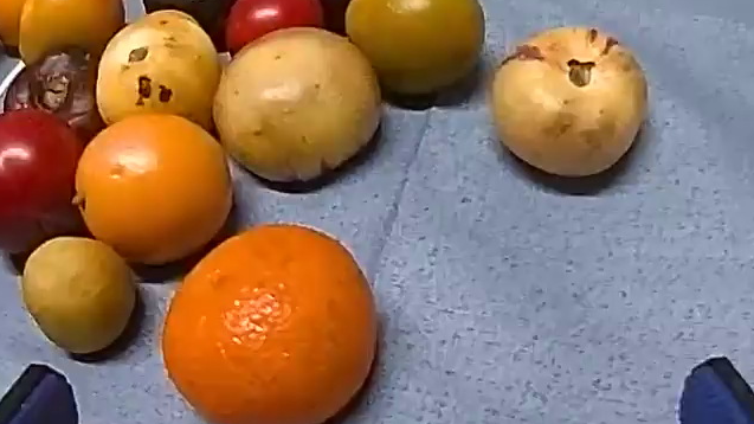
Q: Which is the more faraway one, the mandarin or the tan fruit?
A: tan fruit
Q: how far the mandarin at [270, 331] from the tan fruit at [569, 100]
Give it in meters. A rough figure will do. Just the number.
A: 0.09
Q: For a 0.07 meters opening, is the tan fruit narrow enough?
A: Yes.
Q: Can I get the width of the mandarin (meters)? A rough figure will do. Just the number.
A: 0.04
